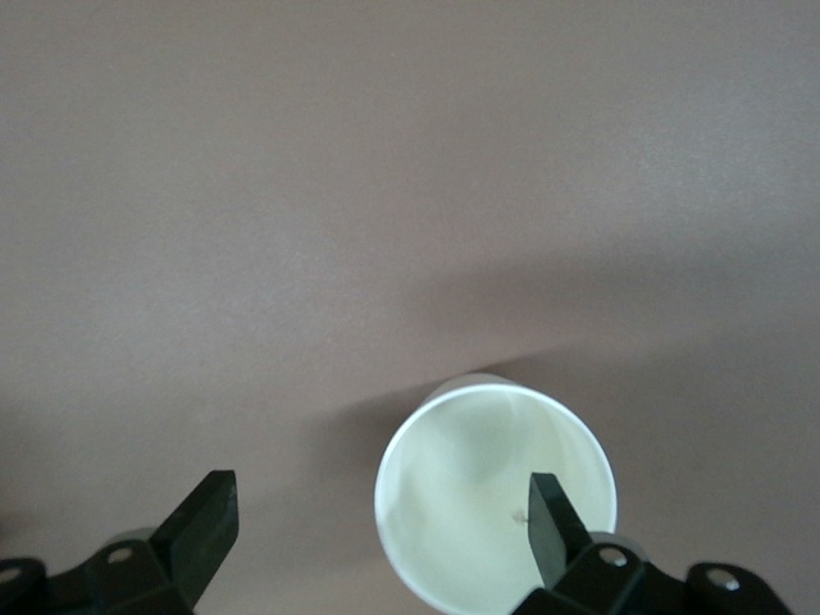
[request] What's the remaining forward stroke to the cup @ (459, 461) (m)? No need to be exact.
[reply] roughly 0.06 meters
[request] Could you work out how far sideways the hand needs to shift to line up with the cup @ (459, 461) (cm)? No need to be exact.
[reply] right 3 centimeters
